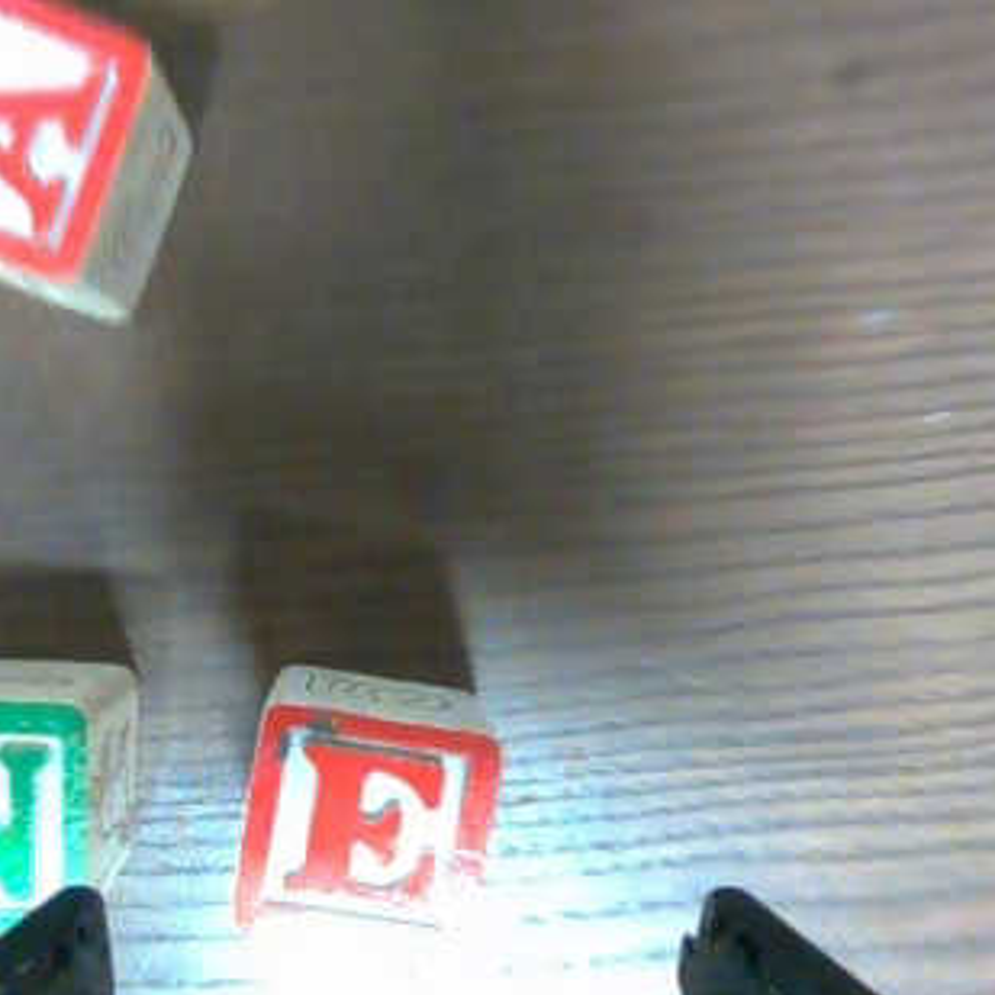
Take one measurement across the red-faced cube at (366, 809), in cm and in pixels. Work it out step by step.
Real size ≈ 3.0 cm
Opposite edges: (252, 793), (491, 827)
Apparent size = √((491 − 252)² + (827 − 793)²) = 241 px
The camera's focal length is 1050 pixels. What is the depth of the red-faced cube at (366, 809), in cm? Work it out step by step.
Depth = focal length × real size / apparent size = 1050 × 3.0 / 241 = 13.1 cm
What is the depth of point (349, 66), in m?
0.152
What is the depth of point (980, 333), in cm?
15.7
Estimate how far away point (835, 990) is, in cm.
7.0
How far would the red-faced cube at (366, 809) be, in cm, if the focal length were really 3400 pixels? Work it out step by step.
Depth = focal length × real size / apparent size = 3400 × 3.0 / 241 = 42.3 cm
